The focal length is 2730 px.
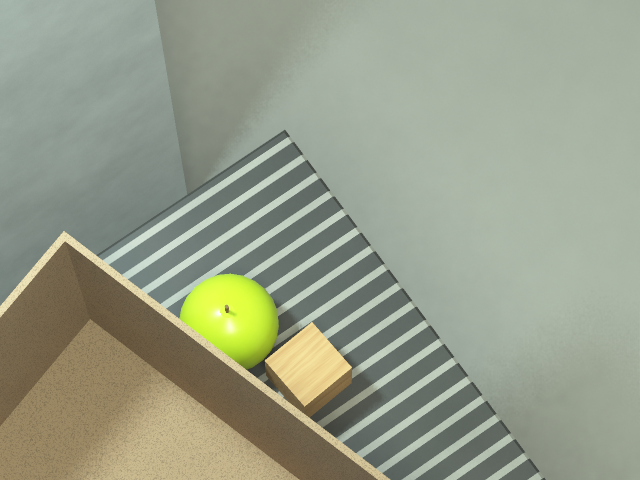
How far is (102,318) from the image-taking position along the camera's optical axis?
66.86 inches

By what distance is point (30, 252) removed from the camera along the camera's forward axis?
2270 millimetres

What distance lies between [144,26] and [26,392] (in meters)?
0.389

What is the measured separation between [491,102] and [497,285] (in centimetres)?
17.2

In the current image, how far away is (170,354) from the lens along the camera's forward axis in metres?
1.642

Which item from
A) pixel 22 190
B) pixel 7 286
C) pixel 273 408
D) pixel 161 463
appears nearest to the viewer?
pixel 273 408

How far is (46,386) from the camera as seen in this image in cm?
171.7

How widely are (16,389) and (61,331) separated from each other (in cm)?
4.5

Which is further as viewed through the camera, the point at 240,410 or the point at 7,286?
the point at 7,286

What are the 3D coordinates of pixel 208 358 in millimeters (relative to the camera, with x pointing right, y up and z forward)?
(-64, -68, 1571)

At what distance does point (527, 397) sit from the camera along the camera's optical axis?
93.54 inches

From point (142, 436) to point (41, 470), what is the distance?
0.217 ft

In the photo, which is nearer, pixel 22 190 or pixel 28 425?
pixel 28 425

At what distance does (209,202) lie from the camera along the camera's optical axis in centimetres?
175.6

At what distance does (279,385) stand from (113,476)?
11.8cm

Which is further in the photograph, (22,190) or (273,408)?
(22,190)

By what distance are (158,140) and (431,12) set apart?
36.4 cm

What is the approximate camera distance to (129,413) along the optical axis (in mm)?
1712

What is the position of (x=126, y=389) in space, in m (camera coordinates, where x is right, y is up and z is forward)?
(-0.122, -0.094, 1.717)

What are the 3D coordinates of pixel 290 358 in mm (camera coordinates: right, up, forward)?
(-18, -73, 1685)

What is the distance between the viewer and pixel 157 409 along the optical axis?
171.3 centimetres

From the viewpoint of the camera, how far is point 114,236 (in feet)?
7.785

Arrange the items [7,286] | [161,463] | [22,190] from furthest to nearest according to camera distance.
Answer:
[7,286], [22,190], [161,463]
